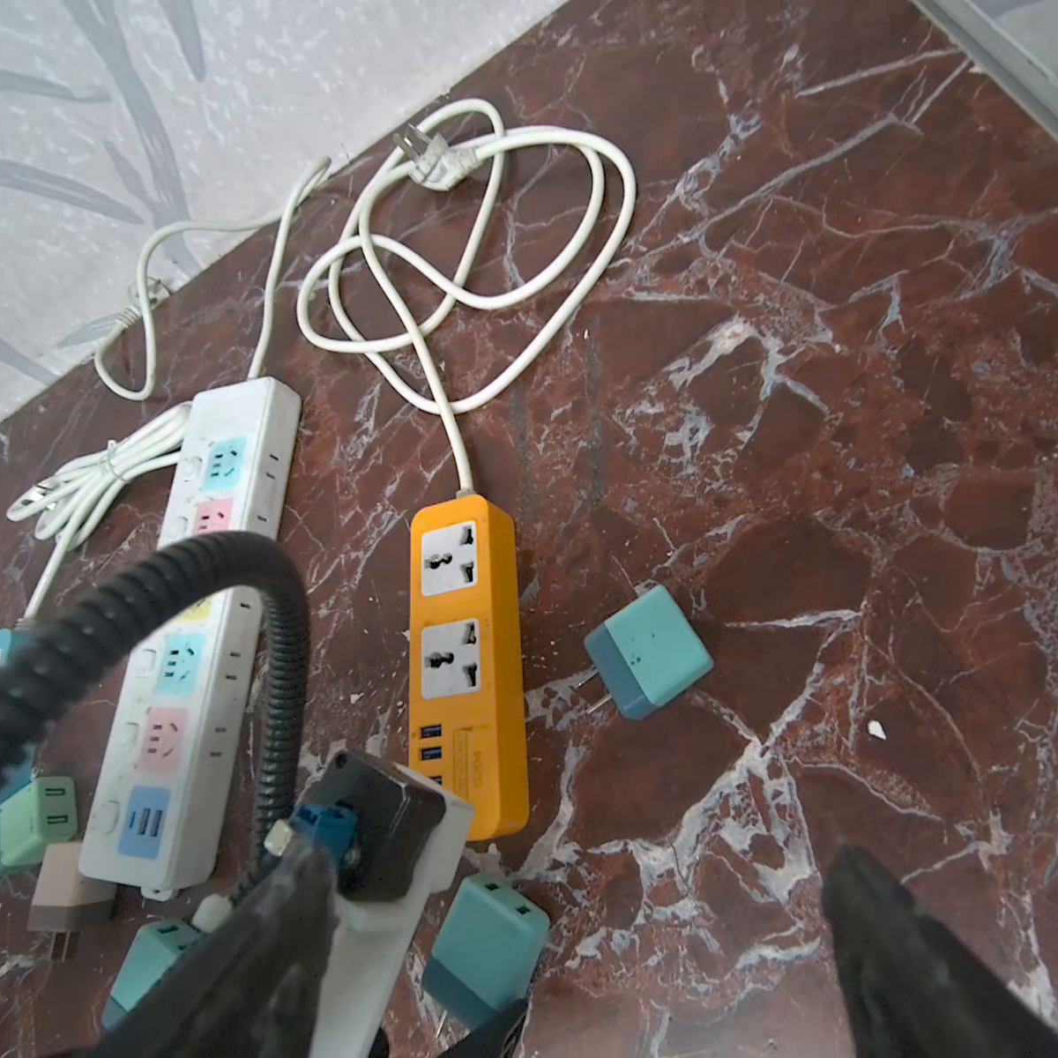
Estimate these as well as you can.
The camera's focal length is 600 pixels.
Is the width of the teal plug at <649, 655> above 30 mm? Yes
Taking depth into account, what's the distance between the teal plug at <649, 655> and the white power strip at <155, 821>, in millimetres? 299 mm
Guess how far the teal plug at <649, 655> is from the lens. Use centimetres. 26.7 cm
